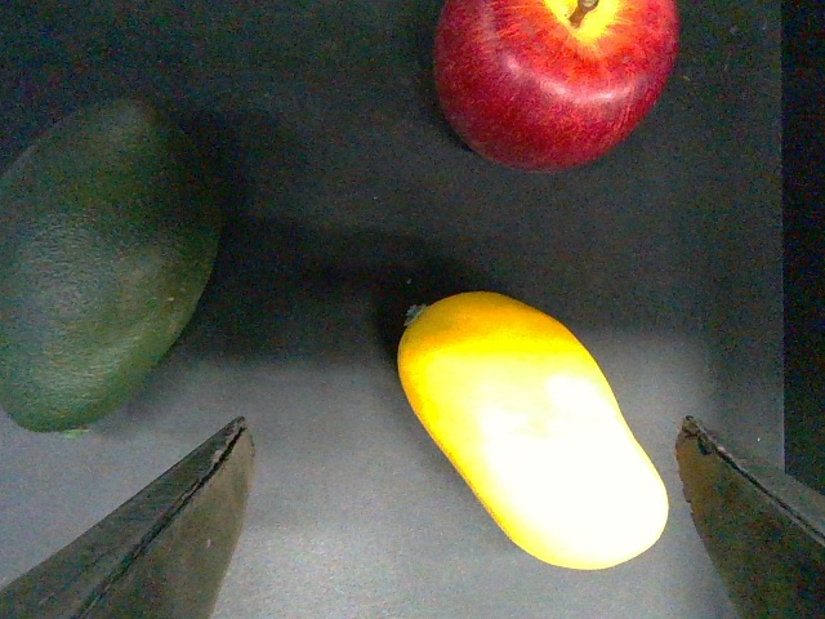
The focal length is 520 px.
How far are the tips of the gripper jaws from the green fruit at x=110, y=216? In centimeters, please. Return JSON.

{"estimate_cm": 10.3}

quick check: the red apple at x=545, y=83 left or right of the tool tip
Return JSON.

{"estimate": "right"}

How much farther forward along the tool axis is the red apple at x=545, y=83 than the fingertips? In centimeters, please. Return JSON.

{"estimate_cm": 9.0}

